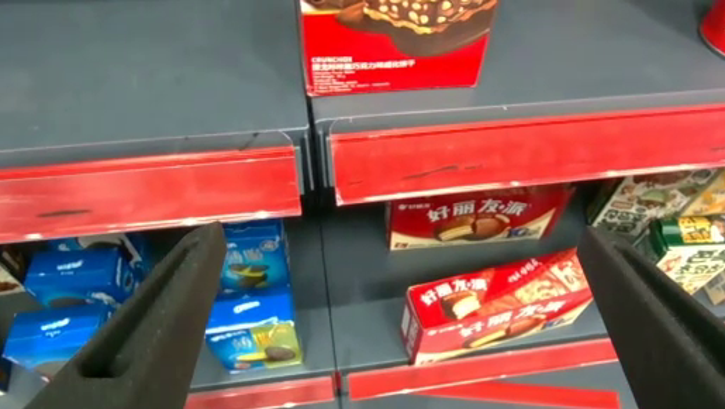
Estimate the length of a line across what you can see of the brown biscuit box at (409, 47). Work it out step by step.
Real size ≈ 9.9 cm
Edge pixels: (304, 47), (486, 47)
Size in pixels = 486 − 304 = 182 px
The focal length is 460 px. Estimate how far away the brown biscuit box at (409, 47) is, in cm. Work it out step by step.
Distance = focal length × real size ÷ size in pixels = 460 × 9.9 ÷ 182 = 25.0 cm
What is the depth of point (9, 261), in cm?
56.5
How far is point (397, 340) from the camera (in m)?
0.589
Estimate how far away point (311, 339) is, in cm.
58.6
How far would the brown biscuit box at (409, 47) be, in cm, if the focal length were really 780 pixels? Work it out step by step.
Distance = focal length × real size ÷ size in pixels = 780 × 9.9 ÷ 182 = 42.4 cm
